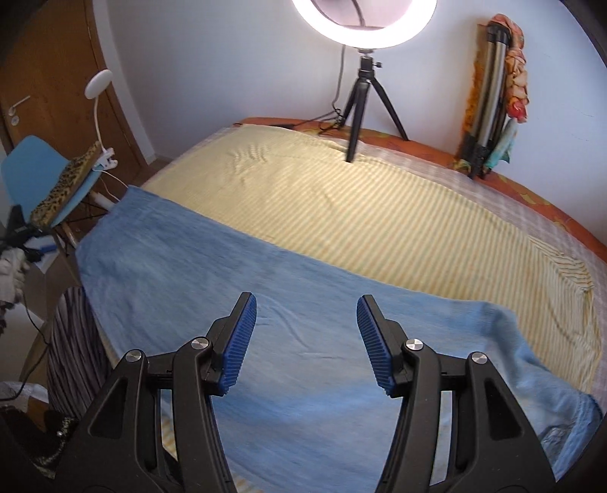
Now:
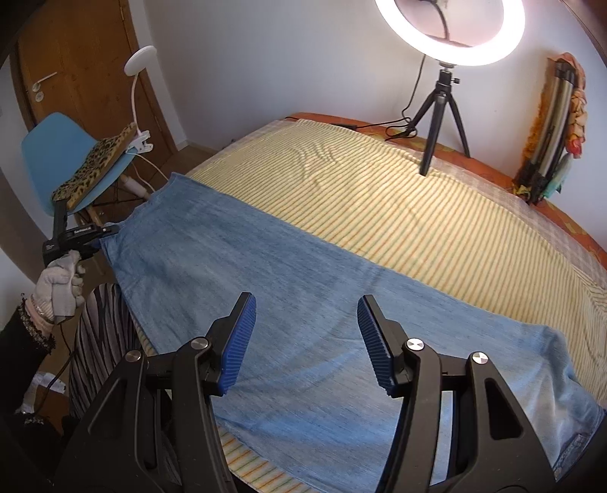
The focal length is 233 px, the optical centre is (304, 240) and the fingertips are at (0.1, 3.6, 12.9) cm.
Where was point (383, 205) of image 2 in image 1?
[300, 194]
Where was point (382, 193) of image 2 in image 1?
[301, 183]
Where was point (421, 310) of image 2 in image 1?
[321, 289]
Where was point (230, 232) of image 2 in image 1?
[164, 231]
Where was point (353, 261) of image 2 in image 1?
[257, 246]
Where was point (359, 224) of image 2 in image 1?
[272, 213]
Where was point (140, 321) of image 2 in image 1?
[97, 314]
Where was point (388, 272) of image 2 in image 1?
[290, 254]
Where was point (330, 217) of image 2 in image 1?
[247, 210]
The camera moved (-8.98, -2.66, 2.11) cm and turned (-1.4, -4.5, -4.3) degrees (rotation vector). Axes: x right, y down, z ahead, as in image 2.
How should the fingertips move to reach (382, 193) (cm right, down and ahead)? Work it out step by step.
Match in image 1: (301, 183)
Lens distortion: too large to triangulate
Depth ≈ 33.7 cm
Right of the camera ≈ 12.0 cm
Down from the camera ≈ -7.0 cm
Offset = (right, down, depth) - fingertips = (12.0, -7.0, 33.7) - (0.1, 3.6, 12.9) = (11.9, -10.6, 20.8) cm
Would the fingertips close on that exact spot? no
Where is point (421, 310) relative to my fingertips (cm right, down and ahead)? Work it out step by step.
Match in image 1: (321, 289)
Lens distortion: too large to triangulate
Depth ≈ 21.2 cm
Right of the camera ≈ 12.2 cm
Down from the camera ≈ 7.4 cm
Offset = (right, down, depth) - fingertips = (12.2, 7.4, 21.2) - (0.1, 3.6, 12.9) = (12.1, 3.8, 8.3) cm
Would the fingertips close on that exact spot? no
